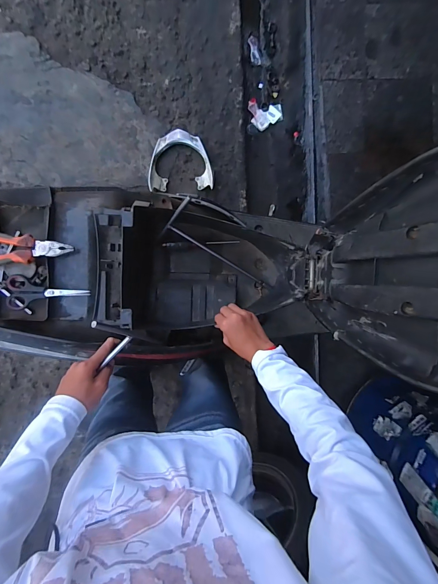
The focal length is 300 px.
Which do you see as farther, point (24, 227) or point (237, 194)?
point (237, 194)

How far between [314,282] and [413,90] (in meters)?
1.226

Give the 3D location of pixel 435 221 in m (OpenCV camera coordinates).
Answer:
(0.286, -0.093, 0.390)

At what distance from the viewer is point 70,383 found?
483mm

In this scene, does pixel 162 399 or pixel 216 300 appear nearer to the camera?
pixel 216 300

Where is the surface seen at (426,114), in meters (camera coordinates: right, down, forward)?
(0.887, -0.760, 1.263)

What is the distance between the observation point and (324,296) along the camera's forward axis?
60.8cm

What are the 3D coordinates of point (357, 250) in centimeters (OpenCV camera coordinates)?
(23.8, -7.1, 50.8)

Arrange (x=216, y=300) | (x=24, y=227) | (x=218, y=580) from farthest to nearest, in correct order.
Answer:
(x=216, y=300)
(x=24, y=227)
(x=218, y=580)

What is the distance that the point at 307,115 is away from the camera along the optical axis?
4.092 ft

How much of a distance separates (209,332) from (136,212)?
31.1 centimetres

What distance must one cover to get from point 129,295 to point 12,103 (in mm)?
1124

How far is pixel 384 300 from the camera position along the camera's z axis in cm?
45.3

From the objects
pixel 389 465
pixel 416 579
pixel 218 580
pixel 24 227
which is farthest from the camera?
pixel 389 465

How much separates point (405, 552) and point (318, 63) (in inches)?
60.59

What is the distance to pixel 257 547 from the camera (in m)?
0.283

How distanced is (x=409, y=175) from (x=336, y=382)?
105.5cm

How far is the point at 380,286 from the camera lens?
18.09 inches

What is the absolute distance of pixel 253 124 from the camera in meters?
1.264

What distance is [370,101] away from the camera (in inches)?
48.97

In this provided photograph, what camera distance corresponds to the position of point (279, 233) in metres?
0.994

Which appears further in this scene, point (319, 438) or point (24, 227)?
point (24, 227)

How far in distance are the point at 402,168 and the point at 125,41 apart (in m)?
1.319
